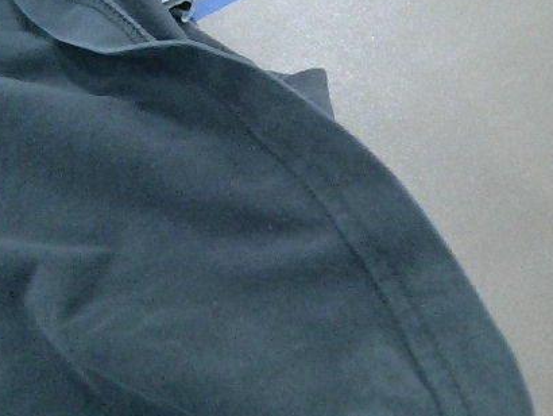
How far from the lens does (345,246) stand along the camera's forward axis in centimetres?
18.7

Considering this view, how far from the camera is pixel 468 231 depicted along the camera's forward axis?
207 mm

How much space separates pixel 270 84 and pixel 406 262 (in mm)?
69

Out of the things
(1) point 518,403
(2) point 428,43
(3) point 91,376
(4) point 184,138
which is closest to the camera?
(1) point 518,403

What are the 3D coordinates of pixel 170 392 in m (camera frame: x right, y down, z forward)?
(-0.031, 0.054, 0.180)

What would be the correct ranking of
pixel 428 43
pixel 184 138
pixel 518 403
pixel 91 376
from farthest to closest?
1. pixel 428 43
2. pixel 184 138
3. pixel 91 376
4. pixel 518 403

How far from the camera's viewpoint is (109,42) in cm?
22.4

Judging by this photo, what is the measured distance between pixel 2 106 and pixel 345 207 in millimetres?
135

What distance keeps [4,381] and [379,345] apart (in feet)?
0.393

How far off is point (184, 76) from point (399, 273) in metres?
0.099

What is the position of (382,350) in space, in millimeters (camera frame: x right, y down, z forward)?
(30, 40, 176)

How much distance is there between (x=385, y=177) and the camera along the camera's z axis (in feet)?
0.606

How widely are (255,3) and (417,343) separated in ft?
0.512

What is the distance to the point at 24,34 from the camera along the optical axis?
0.820ft

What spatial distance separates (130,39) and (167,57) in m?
0.022

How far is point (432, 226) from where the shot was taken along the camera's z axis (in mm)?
181

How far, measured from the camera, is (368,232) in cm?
18.5

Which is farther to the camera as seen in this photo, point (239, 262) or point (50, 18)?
point (50, 18)

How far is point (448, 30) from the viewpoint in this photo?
9.38 inches

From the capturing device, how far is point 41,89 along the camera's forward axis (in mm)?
228

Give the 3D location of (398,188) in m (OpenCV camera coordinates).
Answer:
(0.035, -0.006, 0.184)

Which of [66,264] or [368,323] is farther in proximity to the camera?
[66,264]

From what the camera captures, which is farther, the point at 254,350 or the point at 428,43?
the point at 428,43
